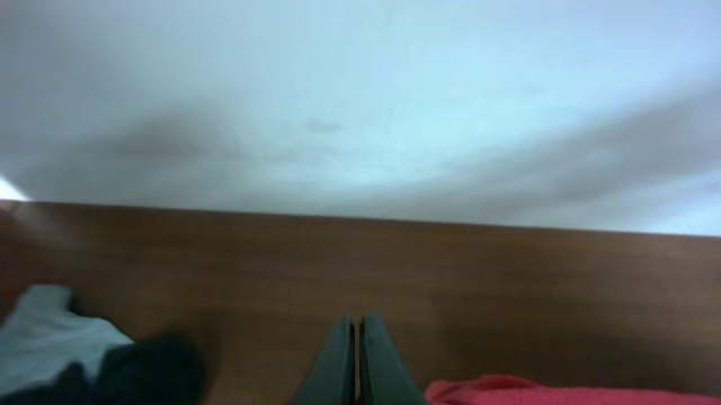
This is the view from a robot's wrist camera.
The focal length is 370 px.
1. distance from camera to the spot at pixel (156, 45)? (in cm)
about 35.5 centimetres
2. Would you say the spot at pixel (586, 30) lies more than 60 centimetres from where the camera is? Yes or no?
no
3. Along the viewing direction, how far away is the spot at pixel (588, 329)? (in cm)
about 42.0 centimetres
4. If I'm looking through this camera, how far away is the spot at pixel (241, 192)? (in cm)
about 52.4 centimetres
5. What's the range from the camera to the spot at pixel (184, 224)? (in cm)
about 54.5 centimetres
